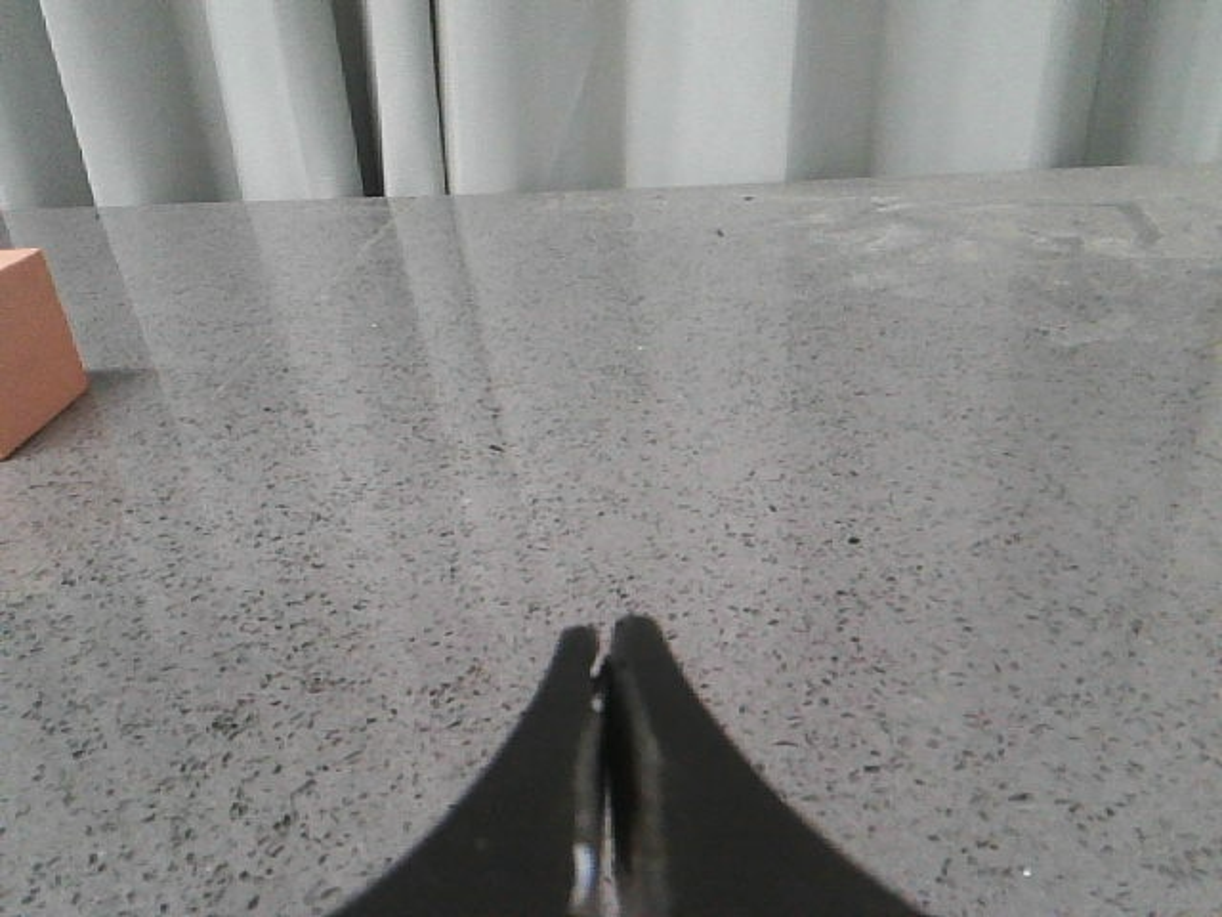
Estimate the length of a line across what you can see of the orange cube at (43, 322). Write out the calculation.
Physical size ≈ 6.5 cm
Opposite edges: (43, 255), (43, 425)
Size in pixels = 425 − 255 = 170 px
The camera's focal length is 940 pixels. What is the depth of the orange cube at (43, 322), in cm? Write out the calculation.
Depth = focal length × physical size ÷ size in pixels = 940 × 6.5 ÷ 170 = 35.9 cm
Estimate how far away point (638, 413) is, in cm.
34.3
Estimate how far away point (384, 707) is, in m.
0.219
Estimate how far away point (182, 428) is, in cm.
35.3
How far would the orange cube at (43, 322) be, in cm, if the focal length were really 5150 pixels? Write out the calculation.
Depth = focal length × physical size ÷ size in pixels = 5150 × 6.5 ÷ 170 = 196.9 cm
